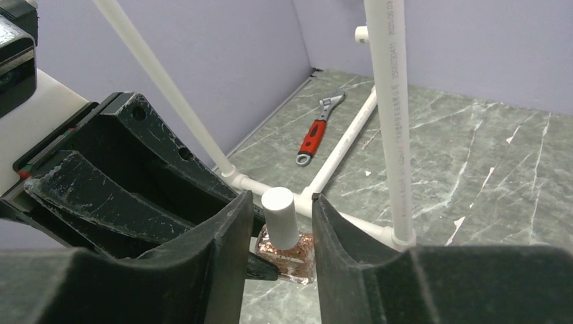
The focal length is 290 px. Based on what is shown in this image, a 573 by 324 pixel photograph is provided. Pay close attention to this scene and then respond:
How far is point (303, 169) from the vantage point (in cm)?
63.0

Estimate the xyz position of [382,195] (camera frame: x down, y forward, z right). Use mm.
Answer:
(63, 528, 163)

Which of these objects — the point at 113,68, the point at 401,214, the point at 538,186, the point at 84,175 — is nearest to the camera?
the point at 84,175

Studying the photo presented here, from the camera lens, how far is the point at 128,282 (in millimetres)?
44

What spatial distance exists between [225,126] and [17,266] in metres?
0.754

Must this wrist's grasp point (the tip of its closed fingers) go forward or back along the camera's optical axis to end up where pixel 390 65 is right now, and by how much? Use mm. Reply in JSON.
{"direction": "forward", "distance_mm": 66}

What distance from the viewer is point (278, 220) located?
140 millimetres

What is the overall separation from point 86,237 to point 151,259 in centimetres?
9.7

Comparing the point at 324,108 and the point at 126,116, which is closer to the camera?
the point at 126,116

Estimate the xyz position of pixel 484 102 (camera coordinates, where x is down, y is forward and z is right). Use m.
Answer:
(-0.119, 0.590, 0.391)

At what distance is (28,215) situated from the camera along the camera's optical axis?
0.423 ft

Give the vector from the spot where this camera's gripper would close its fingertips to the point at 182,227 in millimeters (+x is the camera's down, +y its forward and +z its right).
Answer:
(16, 2, -51)

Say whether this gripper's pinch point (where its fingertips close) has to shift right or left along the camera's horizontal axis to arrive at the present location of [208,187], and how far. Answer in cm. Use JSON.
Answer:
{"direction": "left", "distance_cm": 4.2}

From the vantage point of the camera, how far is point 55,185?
0.118 m

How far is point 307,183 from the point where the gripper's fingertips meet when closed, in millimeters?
453

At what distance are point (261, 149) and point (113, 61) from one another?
0.352 m

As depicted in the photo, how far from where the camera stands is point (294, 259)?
0.526ft

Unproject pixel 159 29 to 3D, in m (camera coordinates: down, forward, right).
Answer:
(-0.261, 0.578, -0.262)

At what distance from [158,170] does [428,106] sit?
608 millimetres

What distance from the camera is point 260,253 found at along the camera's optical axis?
0.160 meters

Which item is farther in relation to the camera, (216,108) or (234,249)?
(216,108)

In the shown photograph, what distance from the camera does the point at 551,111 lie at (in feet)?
1.721

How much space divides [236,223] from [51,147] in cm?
9.5

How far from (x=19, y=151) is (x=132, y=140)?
0.146 ft

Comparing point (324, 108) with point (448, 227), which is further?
point (324, 108)

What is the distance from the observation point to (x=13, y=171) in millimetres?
127

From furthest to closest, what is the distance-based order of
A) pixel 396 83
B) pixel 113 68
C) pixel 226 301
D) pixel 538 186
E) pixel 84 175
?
pixel 113 68, pixel 538 186, pixel 396 83, pixel 84 175, pixel 226 301
